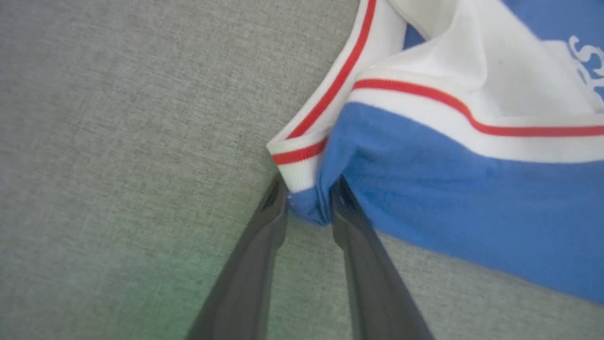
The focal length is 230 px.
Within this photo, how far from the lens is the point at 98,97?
0.320 ft

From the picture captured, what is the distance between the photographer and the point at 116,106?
9.8 cm

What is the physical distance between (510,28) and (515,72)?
0.80 inches

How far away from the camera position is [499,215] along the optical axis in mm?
99

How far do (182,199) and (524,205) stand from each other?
0.492 feet

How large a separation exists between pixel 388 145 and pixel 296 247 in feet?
0.181

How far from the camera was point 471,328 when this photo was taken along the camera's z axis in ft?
0.324

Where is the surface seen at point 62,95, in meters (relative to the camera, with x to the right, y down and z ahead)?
(-0.105, -0.029, 0.096)

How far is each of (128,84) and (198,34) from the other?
39mm

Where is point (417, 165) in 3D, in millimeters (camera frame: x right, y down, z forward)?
(46, 2, 90)

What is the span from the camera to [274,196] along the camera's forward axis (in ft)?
0.285

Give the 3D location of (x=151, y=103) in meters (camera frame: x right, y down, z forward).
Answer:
(-0.066, -0.025, 0.100)

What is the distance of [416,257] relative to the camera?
0.100 meters

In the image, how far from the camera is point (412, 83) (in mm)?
85

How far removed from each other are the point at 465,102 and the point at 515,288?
0.092 metres

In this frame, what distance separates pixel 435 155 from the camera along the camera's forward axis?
8.6cm

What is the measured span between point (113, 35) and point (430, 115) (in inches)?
5.61

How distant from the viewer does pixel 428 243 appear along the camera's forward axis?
0.099 m
